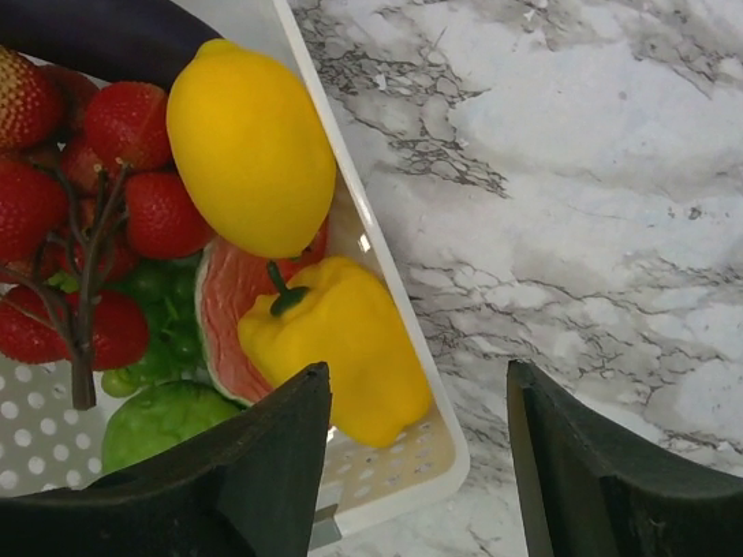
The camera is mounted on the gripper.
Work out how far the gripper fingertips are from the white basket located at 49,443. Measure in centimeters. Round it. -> 23 cm
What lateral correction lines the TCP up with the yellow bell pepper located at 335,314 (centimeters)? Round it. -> left by 4 cm
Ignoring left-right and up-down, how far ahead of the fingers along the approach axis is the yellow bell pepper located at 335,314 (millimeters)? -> 62 mm
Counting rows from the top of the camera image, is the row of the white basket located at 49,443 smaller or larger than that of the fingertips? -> larger
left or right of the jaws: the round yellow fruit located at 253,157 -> left
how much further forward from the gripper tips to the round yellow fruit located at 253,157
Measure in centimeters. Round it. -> 9 cm
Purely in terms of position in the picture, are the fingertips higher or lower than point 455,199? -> lower
